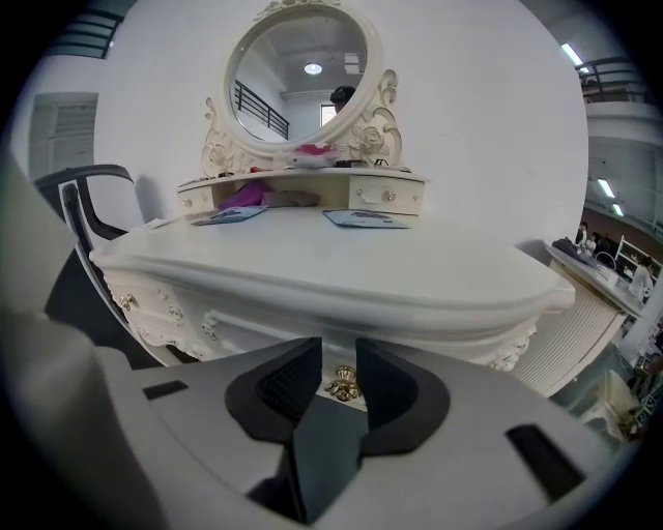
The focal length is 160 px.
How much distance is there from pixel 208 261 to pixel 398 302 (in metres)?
0.143

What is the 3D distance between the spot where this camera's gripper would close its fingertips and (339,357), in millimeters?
22

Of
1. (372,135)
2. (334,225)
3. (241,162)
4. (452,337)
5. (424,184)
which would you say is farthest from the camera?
(241,162)

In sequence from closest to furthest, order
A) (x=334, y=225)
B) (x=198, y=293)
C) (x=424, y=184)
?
(x=198, y=293), (x=334, y=225), (x=424, y=184)

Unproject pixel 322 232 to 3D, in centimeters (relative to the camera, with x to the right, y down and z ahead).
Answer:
(-1.2, -3.5, 17.1)

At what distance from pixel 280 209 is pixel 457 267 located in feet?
1.133

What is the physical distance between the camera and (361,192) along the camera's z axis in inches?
12.66

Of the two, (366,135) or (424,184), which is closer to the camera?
(424,184)

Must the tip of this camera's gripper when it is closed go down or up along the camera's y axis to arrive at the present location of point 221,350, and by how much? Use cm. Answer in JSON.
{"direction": "down", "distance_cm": 4.7}

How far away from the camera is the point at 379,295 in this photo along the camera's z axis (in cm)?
8.3

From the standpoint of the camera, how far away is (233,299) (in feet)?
0.385

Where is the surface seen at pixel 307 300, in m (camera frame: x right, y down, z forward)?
(-0.015, 0.021, 0.088)

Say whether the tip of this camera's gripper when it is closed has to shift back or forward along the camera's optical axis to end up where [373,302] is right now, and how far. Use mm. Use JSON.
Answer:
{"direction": "back", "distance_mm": 25}

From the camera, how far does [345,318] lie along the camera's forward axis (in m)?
0.086

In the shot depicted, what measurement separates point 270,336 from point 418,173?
50.9 centimetres

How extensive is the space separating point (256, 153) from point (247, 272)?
0.477 meters

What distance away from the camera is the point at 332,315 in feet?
0.286

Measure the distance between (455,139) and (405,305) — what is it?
55.9cm

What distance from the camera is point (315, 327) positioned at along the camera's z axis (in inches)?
4.34

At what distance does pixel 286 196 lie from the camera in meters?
0.386

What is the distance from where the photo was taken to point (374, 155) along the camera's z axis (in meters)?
0.367

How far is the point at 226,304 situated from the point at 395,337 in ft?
0.457

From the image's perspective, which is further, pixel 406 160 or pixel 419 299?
pixel 406 160

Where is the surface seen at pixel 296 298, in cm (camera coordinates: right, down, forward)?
(-2.1, 2.0, 8.9)

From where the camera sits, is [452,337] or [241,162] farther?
[241,162]

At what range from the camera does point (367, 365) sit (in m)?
0.090

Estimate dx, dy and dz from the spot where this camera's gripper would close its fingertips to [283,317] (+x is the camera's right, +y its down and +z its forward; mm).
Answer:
(-32, -12, 7)
